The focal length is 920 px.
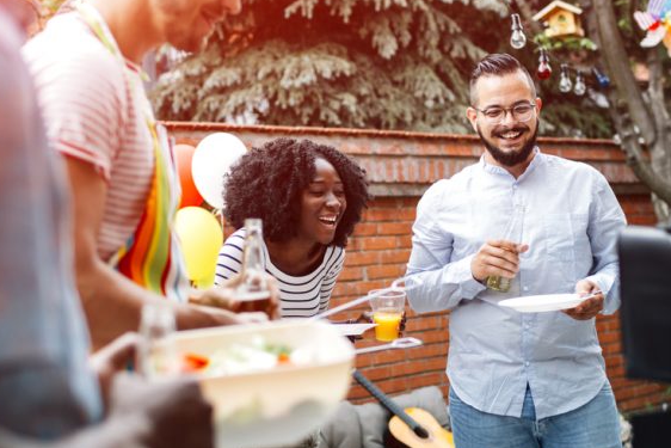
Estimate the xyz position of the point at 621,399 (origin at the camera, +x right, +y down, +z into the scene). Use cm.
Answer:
(235, 144, 753)

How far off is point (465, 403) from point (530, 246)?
603 mm

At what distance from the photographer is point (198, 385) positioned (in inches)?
37.8

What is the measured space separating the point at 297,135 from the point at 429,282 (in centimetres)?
251

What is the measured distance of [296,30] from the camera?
9.71 meters

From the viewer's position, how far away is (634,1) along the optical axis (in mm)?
9552

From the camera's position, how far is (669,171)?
6963 mm

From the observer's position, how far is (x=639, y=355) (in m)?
1.54

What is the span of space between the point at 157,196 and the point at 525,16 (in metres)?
7.41

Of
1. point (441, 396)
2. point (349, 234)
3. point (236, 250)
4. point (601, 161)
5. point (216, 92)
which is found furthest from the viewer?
point (216, 92)

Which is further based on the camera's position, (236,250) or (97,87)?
(236,250)

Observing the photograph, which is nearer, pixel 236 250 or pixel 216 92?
pixel 236 250

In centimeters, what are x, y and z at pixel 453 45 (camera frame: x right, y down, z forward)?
(128, -194, 996)

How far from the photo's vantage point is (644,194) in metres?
8.21

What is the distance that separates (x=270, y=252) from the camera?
353cm

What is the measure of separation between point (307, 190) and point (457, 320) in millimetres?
761

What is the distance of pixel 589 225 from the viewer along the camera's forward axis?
10.9 feet

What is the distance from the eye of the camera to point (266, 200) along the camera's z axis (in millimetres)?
3526

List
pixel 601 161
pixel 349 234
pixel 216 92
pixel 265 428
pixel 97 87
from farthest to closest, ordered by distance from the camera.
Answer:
pixel 216 92 > pixel 601 161 > pixel 349 234 > pixel 97 87 > pixel 265 428

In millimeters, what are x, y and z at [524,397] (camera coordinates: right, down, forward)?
(646, 591, 3135)

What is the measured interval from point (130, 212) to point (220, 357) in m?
0.41

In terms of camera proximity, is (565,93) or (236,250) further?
(565,93)

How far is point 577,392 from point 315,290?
3.32 feet
